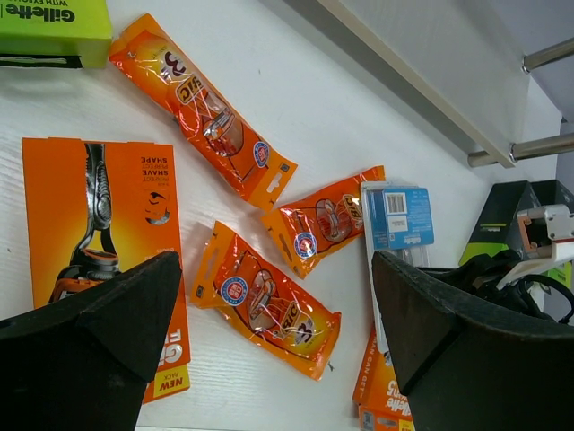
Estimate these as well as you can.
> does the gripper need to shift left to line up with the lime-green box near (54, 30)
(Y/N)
Y
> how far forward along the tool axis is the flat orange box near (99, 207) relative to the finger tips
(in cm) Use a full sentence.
Moving straight along its axis, the tool tip reaches the level of the flat orange box near (99, 207) after 8.2cm.
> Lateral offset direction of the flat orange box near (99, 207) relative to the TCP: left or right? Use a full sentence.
To bring the tool in line with the flat orange box near (99, 207), nudge it left.
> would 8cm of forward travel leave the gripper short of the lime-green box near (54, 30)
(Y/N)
Y
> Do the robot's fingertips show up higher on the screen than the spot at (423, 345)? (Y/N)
Y.
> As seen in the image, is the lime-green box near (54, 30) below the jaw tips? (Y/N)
N.
